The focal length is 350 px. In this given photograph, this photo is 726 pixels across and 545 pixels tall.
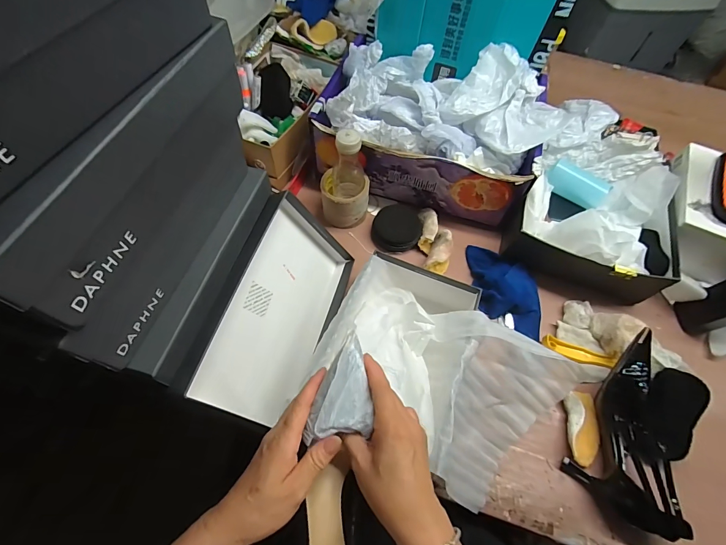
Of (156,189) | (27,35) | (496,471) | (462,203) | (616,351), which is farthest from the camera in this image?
(462,203)

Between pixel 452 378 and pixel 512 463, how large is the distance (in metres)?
0.16

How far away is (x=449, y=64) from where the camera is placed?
719 mm

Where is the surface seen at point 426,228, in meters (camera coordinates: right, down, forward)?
(0.121, -0.084, 0.663)

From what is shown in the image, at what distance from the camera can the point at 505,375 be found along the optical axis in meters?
0.50

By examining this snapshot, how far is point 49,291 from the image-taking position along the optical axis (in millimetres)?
241

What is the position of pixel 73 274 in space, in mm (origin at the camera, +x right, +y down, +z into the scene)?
(-213, 1, 258)

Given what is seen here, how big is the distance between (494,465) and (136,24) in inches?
24.23

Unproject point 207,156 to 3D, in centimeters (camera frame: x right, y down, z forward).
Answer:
(-16.6, -12.4, 37.3)

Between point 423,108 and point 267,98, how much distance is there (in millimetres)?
355

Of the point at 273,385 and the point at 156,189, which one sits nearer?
the point at 156,189

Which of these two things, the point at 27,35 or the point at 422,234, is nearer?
the point at 27,35

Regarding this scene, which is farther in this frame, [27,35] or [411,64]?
[411,64]

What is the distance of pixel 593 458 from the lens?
0.50 m

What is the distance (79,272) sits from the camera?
0.26 metres

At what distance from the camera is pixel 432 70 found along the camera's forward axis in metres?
0.74

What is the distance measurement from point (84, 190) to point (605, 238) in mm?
641

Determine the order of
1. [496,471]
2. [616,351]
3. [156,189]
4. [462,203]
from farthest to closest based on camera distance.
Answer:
[462,203], [616,351], [496,471], [156,189]

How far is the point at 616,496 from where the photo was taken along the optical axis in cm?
45.9

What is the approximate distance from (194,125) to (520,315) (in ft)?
1.78

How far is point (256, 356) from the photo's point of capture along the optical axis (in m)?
0.48

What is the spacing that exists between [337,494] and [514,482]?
0.28m

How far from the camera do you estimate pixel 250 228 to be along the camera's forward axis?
0.49 meters
